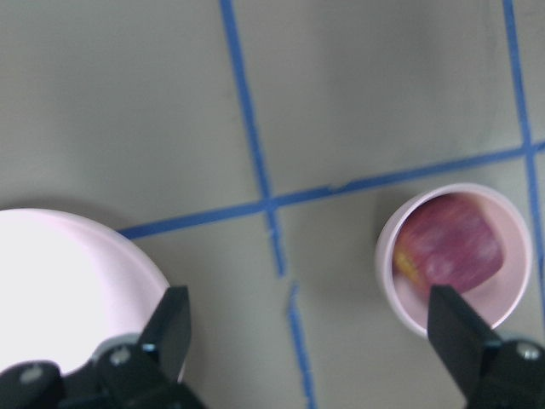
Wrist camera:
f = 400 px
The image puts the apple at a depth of 28.1 cm.
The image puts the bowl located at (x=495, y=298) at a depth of 31.4 cm.
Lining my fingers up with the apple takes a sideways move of 10.4 cm right.
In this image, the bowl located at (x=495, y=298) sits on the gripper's right.
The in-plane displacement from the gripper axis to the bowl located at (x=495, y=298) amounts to 15.6 cm right and 6.8 cm down.
